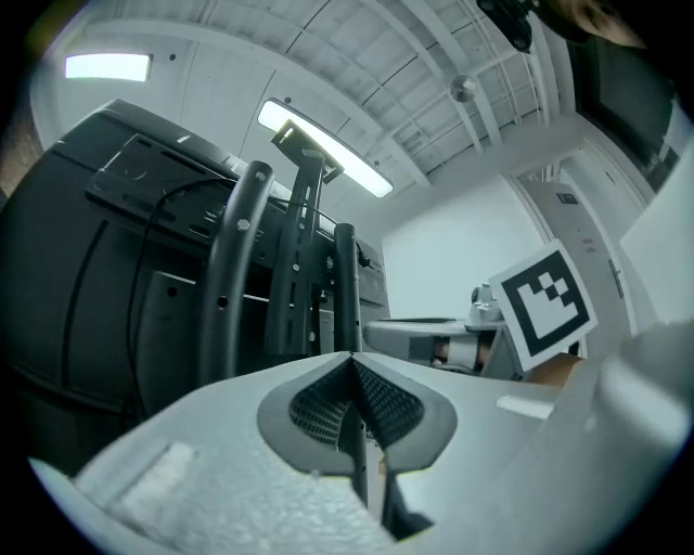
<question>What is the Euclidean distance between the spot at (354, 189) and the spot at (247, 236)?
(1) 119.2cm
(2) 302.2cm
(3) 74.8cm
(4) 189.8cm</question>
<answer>(4)</answer>
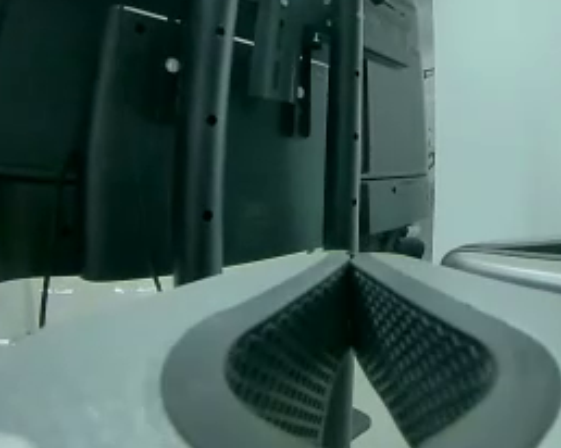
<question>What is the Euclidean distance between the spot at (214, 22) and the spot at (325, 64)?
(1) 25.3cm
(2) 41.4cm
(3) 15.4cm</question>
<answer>(1)</answer>
